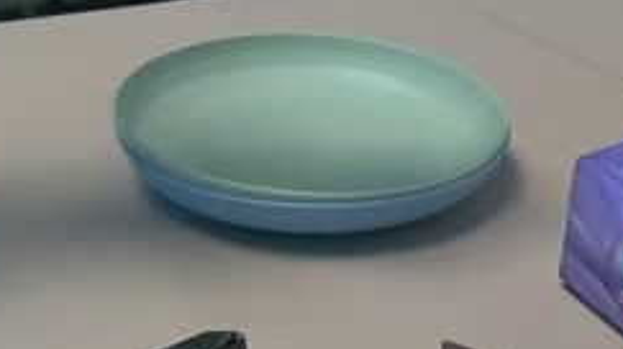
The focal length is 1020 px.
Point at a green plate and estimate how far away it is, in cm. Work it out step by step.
Location: (280, 116)
Opposite edges: (116, 119), (506, 119)
Apparent size = 506 - 116 = 390 px
Actual size ≈ 18.6 cm
Depth = focal length · actual size / apparent size = 1020 · 18.6 / 390 = 48.6 cm
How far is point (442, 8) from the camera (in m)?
0.75
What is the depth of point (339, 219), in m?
0.42
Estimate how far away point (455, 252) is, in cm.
43.8
